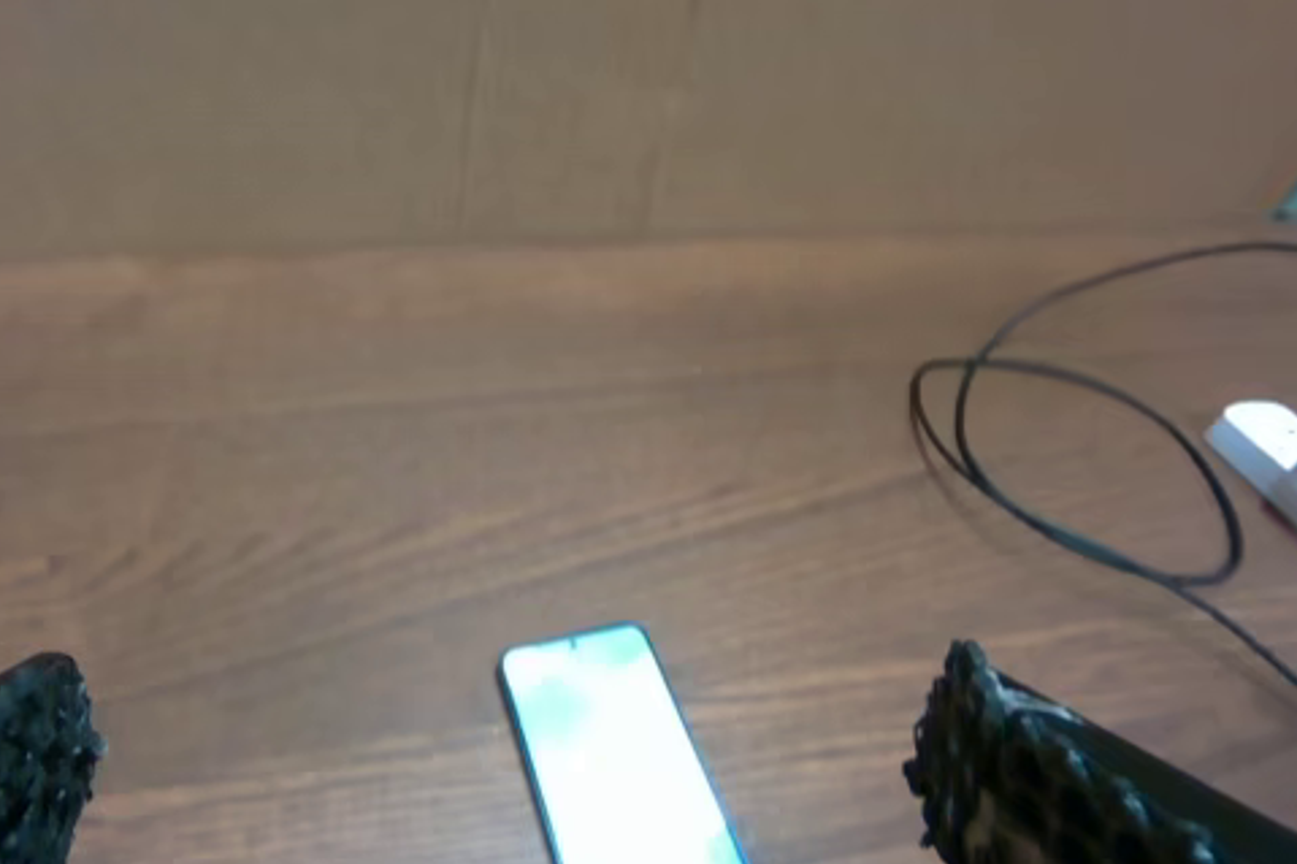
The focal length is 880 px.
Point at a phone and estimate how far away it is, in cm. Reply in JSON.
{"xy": [632, 811], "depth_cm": 36.6}
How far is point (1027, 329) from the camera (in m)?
0.67
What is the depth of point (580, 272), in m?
0.66
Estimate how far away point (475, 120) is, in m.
0.61
